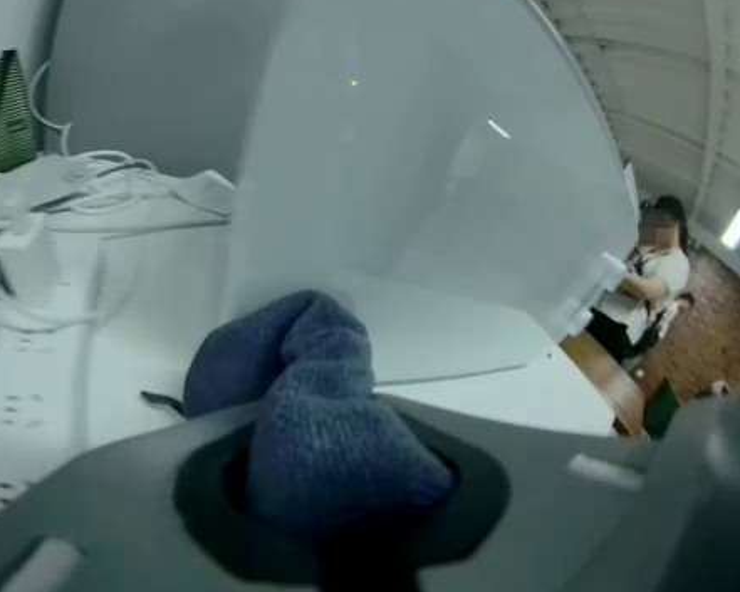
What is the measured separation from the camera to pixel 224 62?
0.969 feet

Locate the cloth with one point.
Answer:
[306, 366]

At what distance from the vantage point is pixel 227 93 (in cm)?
33.8

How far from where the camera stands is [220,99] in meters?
0.34

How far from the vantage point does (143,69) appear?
22.0 cm

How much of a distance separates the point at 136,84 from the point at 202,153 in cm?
18.6

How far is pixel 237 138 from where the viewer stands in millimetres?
412

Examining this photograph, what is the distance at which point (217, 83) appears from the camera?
1.032 ft

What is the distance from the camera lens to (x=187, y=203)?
0.31 m

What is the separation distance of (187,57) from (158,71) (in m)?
0.06

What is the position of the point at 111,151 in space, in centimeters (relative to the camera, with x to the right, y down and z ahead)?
(-47.5, -26.7, 27.5)

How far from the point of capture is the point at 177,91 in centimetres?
28.4

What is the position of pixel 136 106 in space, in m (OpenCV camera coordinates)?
(-0.405, -0.339, 0.257)
